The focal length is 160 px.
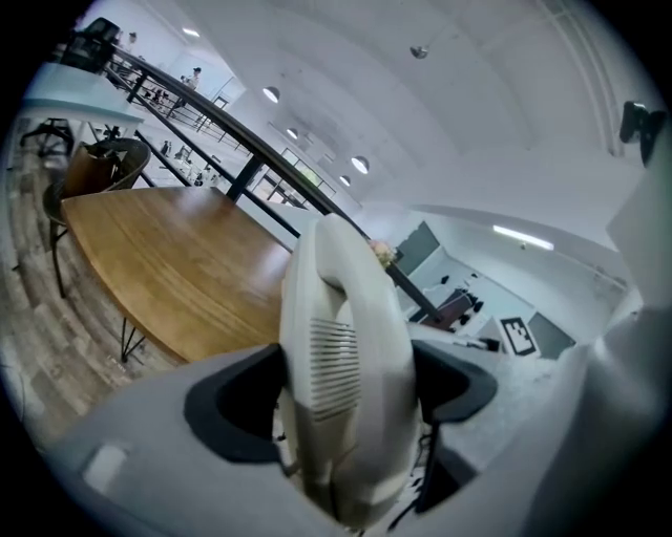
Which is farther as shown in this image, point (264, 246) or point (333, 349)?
point (264, 246)

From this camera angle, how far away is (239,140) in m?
0.668

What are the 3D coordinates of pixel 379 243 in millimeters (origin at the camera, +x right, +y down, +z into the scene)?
(176, -108, 703)

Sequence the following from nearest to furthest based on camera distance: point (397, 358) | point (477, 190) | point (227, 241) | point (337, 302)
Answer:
point (397, 358), point (337, 302), point (227, 241), point (477, 190)

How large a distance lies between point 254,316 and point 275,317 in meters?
0.071

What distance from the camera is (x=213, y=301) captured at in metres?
0.312

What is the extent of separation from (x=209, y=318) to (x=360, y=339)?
366 mm

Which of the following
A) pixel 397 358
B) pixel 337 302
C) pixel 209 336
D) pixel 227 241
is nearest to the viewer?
pixel 397 358

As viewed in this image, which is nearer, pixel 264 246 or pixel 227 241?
pixel 227 241

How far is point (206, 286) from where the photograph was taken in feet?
1.049

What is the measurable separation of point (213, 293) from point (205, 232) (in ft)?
0.816

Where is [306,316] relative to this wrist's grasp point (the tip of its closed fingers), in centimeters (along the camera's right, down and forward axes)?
(-2.7, -2.7, -2.7)

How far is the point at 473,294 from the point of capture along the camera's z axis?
3.224m

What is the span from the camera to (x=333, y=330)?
8.5 cm

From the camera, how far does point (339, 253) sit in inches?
3.40

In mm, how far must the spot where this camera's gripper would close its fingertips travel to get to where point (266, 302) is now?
425

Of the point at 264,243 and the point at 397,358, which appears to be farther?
the point at 264,243

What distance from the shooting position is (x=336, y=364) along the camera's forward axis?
79 mm

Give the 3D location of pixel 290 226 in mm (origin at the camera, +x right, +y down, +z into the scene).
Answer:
(-308, -255, 927)

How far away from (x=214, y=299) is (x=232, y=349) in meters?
0.132

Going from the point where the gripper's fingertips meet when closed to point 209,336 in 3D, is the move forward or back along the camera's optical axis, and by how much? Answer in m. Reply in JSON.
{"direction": "forward", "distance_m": 0.139}

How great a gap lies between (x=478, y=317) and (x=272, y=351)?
431.4cm

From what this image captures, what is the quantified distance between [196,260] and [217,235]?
0.578 feet

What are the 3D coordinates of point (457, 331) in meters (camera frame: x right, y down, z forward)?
(2.670, 1.484, 3.010)

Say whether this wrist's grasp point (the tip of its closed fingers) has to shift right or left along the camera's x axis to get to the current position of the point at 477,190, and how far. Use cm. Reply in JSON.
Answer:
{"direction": "right", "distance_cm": 197.6}

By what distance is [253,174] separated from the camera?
73.6 centimetres

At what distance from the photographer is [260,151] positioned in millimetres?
715
